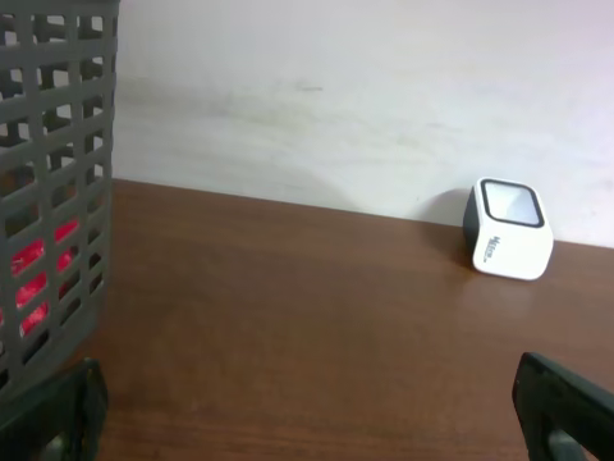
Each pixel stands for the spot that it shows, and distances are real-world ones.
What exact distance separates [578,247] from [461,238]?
0.190 metres

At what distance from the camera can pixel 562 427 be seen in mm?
76

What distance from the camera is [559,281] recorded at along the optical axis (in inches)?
20.68

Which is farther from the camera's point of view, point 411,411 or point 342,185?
point 342,185

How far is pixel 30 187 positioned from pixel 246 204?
15.78 inches

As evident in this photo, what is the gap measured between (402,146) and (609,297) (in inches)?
12.81

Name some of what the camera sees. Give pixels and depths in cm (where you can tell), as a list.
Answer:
- basket wall [7,219]
- scanner [511,229]: 49.7 cm

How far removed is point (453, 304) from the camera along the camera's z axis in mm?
451

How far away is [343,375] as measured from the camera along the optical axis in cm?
34.3

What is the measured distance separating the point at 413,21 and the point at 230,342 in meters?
0.446

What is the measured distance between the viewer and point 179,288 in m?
0.421

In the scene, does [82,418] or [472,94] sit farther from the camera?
[472,94]

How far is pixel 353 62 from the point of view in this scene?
0.551m

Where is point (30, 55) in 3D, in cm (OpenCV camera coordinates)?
(-13.3, -8.4, 20.0)

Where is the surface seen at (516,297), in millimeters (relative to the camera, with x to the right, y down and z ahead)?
(244, 78, 479)

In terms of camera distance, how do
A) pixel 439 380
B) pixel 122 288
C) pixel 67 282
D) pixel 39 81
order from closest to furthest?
pixel 39 81
pixel 67 282
pixel 439 380
pixel 122 288

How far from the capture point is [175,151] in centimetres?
62.8

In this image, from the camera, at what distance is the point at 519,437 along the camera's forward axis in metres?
0.307
